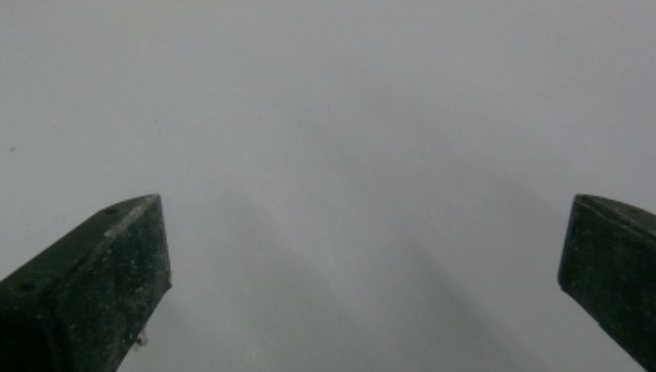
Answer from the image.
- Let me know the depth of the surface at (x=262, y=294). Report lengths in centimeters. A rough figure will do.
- 12 centimeters
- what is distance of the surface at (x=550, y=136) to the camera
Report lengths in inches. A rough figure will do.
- 6 inches
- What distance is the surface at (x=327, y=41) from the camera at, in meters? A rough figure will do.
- 0.17 meters
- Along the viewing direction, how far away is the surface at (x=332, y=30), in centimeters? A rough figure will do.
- 17 centimeters
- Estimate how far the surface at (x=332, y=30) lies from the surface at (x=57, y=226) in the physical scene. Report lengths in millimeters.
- 128 millimeters
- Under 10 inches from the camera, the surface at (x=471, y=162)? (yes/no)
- Yes
